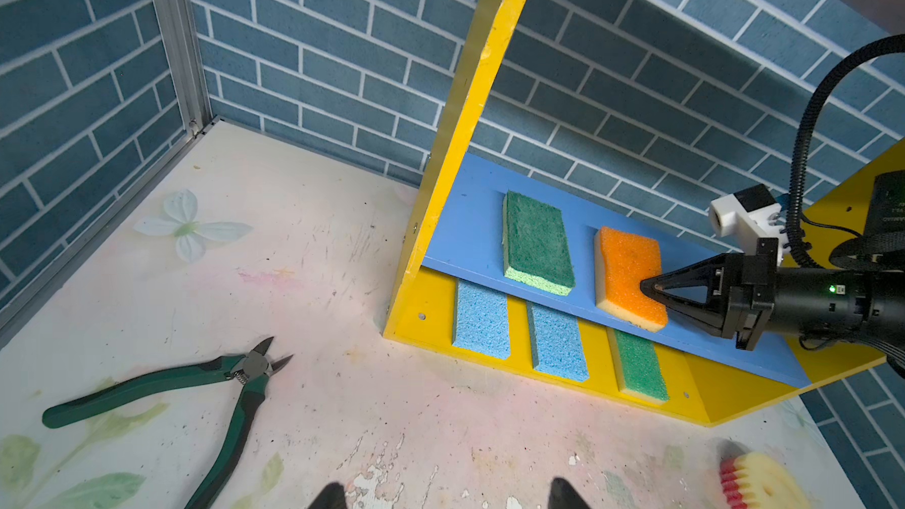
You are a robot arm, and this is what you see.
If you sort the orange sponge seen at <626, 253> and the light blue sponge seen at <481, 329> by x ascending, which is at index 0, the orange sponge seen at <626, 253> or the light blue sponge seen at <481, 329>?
the light blue sponge

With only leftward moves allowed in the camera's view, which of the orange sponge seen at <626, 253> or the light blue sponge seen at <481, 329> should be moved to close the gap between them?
the orange sponge

